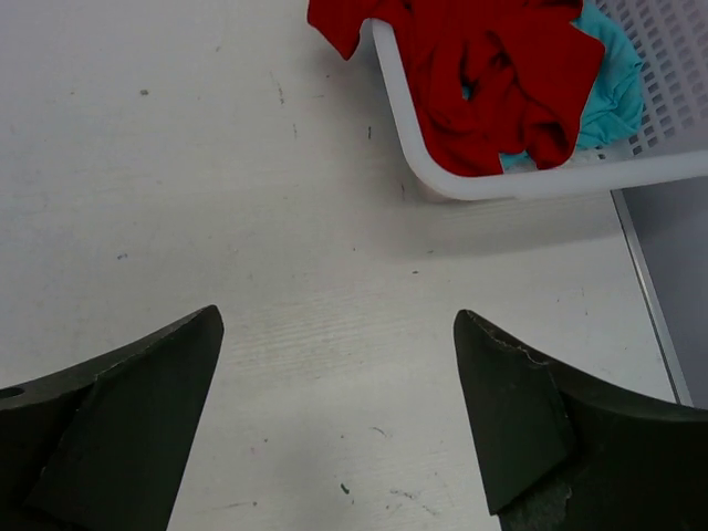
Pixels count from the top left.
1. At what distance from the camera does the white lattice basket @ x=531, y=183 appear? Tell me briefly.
Maybe 251 mm.
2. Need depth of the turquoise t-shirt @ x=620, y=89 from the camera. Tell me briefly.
Around 362 mm.
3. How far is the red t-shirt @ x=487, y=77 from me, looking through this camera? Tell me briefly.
Looks like 344 mm.
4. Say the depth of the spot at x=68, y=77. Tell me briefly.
Roughly 349 mm from the viewpoint.
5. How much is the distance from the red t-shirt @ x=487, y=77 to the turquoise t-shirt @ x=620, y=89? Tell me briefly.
I'd say 120 mm.
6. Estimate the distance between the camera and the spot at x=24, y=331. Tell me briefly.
301 mm.
